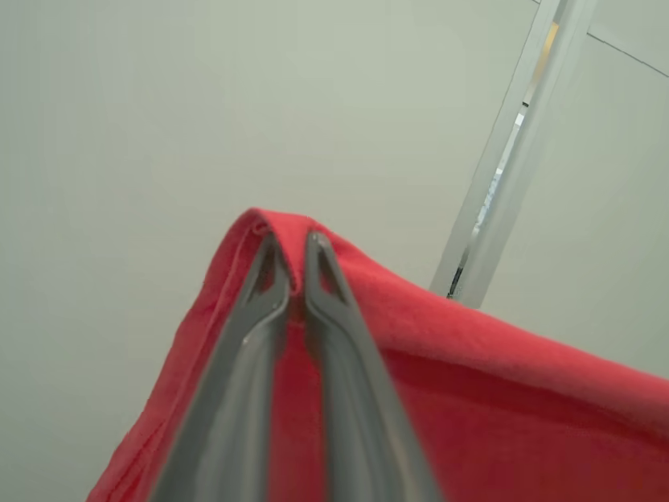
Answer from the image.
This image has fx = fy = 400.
Would you say the point at (388,76) is behind the point at (89,63), depth-wise, from the camera's view? Yep
I'd like to know which is nearer the camera: the point at (71,392) or the point at (506,239). Use a full sentence. Between the point at (71,392) and the point at (506,239), the one that comes first in depth is the point at (71,392).
how far away is the point at (45,89) from the camera in this shot
Report lengths in centimeters. Use a full sentence. The distance between the camera and the point at (45,89) comes out to 42.3 cm.
Is the point at (91,13) or is the point at (510,223) the farther one from the camera? Use a full sentence. Comparing the point at (510,223) and the point at (91,13), the more distant object is the point at (510,223).
Quick check: how far is the point at (89,63) from the point at (506,239)? Report lengths in centimeters. Use a full sentence. From the point at (89,63) to the point at (506,239) it is 62.9 cm.
